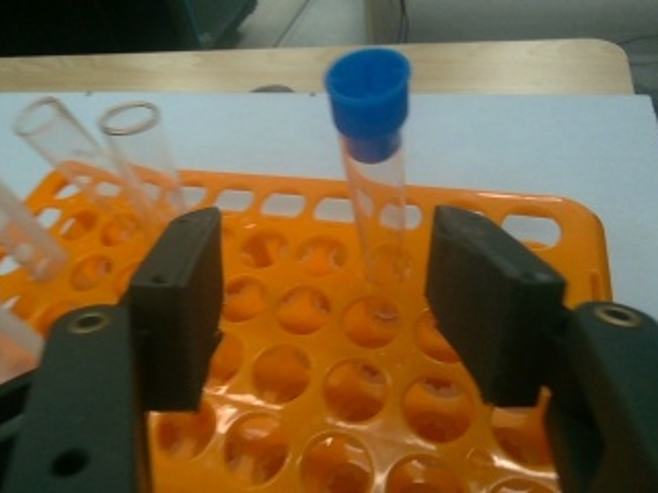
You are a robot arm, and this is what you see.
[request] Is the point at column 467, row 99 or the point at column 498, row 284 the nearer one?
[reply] The point at column 498, row 284.
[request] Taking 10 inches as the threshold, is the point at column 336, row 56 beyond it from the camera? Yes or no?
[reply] Yes.
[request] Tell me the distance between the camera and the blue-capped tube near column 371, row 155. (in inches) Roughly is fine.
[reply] 4 inches.
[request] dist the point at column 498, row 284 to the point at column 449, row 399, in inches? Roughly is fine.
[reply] 2 inches.
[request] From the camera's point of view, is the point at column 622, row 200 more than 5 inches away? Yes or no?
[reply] Yes.
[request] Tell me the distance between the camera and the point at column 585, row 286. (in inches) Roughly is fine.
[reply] 5 inches.
